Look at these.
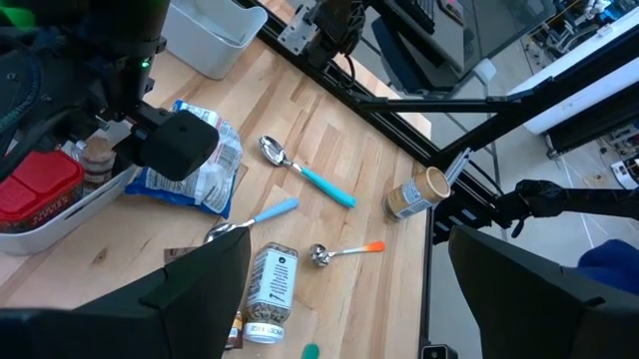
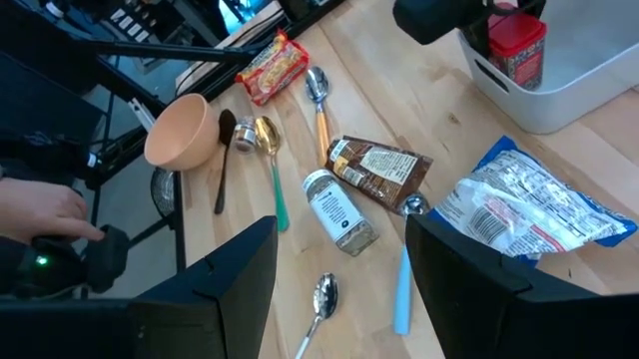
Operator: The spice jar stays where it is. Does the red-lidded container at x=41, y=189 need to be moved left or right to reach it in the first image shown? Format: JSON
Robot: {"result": "right"}
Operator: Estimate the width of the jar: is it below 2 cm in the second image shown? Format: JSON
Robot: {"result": false}
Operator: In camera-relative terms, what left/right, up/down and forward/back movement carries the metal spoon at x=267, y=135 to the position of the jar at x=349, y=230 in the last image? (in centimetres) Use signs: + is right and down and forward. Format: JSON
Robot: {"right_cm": 11.6, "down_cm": 12.5, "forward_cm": -16.7}
